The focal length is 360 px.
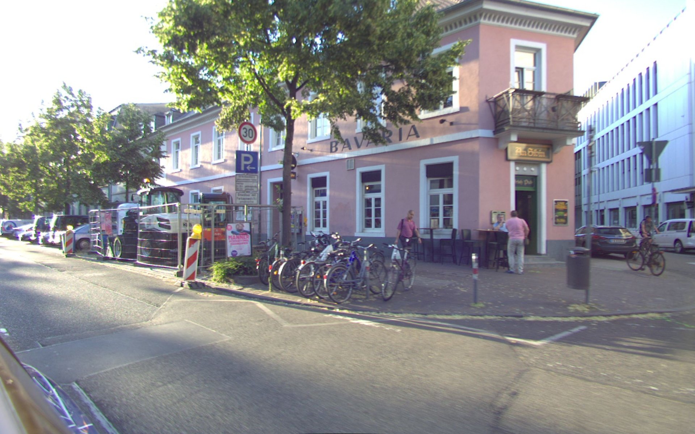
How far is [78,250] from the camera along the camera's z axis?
1820cm

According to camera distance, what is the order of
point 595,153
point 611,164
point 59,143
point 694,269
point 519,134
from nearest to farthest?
point 595,153
point 519,134
point 694,269
point 59,143
point 611,164

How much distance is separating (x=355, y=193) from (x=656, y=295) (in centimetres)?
995

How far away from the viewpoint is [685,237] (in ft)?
61.2

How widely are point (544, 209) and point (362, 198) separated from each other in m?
6.69

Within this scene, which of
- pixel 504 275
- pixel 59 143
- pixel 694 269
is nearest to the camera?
pixel 504 275

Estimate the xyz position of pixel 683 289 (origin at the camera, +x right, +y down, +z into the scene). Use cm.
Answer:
(810, 170, 856)

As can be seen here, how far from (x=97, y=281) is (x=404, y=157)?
10398 mm

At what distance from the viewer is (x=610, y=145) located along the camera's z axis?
3798 cm

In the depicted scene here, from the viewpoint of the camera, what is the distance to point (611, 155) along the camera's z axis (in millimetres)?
37921

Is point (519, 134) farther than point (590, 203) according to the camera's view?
Yes

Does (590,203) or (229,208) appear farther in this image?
(229,208)

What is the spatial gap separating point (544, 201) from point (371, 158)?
6.42 m

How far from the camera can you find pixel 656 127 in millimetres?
29589

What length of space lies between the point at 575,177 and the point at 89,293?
14.8 metres

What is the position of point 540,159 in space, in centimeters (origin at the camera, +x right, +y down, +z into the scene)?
(673, -185, 1224)

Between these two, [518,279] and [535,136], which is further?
[535,136]

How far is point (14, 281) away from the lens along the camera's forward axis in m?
9.32

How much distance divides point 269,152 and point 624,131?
35042 millimetres

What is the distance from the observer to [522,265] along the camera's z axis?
33.2 ft

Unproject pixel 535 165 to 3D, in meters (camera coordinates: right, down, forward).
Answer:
(6.63, -1.69, 12.40)

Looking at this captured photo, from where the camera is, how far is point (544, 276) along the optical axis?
10203 millimetres

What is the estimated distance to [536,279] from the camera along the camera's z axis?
957cm
